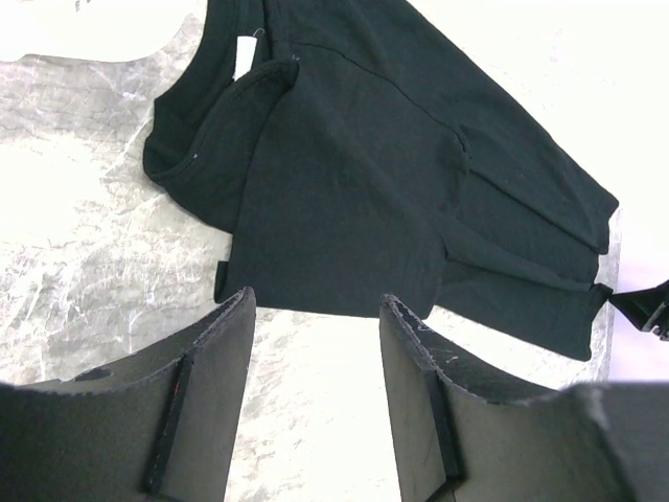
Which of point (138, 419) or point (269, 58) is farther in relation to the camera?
point (269, 58)

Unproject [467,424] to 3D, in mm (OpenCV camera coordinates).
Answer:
(18, 23, 54)

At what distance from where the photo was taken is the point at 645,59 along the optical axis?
67.0cm

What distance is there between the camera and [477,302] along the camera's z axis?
1.555 ft

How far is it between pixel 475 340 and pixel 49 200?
1.440 ft

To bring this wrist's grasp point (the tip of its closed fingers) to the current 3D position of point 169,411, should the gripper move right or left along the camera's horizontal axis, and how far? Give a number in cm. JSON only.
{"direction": "left", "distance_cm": 2.4}

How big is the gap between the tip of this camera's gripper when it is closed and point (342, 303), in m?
0.198

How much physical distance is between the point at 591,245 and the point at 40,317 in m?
0.720

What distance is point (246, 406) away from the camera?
31.1cm

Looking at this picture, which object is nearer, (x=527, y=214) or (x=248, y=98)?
(x=248, y=98)

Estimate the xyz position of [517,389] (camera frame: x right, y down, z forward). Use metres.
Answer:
(0.031, 0.023, 0.067)

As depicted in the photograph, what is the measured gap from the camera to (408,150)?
0.394 metres

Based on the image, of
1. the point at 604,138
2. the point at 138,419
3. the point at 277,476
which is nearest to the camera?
the point at 138,419

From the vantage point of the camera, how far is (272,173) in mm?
301

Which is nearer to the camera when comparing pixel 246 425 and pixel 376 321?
pixel 246 425

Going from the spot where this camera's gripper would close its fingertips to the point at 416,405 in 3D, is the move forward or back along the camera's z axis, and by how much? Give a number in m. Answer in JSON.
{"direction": "back", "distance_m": 0.065}

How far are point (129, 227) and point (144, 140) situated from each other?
5.6 cm

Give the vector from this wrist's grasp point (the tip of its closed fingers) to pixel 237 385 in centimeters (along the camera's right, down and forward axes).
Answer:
(-2.3, 2.3, -2.4)

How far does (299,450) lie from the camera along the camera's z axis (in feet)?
1.124

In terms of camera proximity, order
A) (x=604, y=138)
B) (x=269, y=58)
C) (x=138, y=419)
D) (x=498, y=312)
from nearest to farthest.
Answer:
(x=138, y=419)
(x=269, y=58)
(x=498, y=312)
(x=604, y=138)

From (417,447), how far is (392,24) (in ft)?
1.252

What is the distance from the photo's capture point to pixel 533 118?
518 mm

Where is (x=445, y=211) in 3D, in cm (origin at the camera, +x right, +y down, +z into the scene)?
(11.9, -4.4, 43.2)

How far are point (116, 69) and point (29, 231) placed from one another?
0.358 ft

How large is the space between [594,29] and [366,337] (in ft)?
1.967

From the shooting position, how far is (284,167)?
1.006ft

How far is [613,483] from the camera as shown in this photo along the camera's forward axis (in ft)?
0.101
